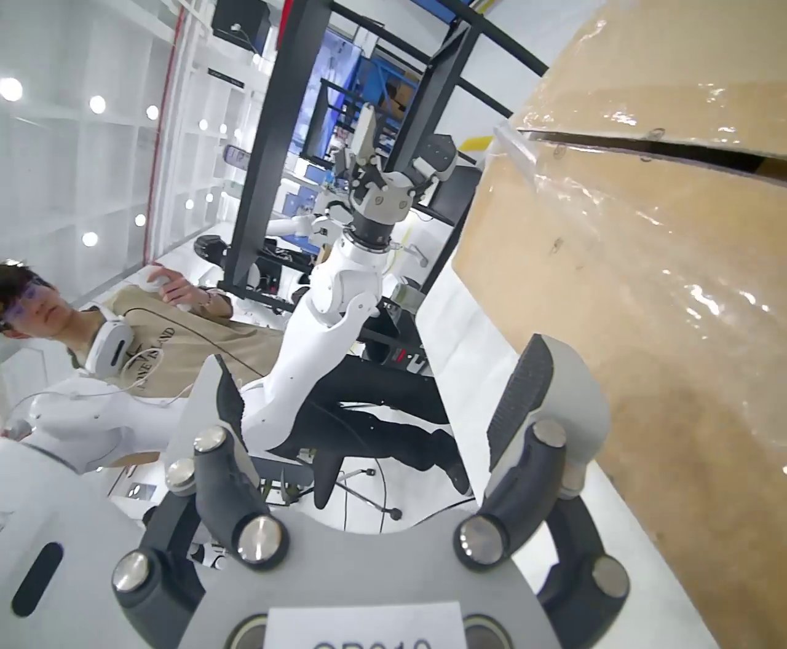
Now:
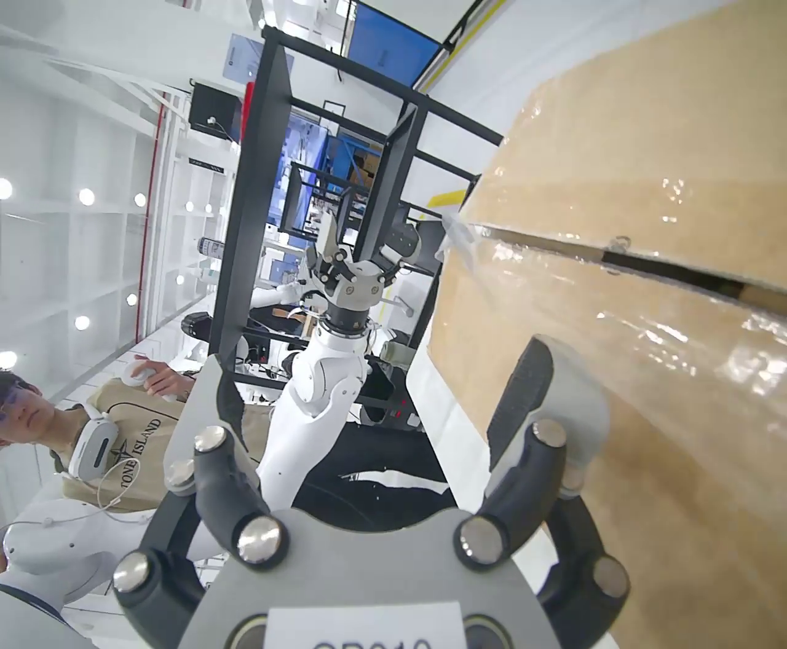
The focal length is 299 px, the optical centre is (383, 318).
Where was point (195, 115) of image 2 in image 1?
[218, 20]
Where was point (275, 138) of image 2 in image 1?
[310, 48]
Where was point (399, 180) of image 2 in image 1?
[438, 110]
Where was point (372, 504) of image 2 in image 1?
[367, 431]
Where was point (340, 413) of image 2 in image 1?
[353, 328]
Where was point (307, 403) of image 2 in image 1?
[323, 314]
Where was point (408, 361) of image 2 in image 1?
[417, 304]
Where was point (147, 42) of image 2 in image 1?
out of view
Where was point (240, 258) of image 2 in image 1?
[262, 178]
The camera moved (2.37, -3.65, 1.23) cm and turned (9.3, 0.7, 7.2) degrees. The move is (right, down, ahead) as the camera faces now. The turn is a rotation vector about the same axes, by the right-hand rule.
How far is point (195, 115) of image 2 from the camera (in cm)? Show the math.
In image 1: (218, 20)
Lens distortion: too large to triangulate
Estimated depth ≈ 232.4 cm
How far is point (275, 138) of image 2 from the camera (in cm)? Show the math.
In image 1: (310, 48)
Lens distortion: too large to triangulate
Estimated depth ≈ 71.8 cm
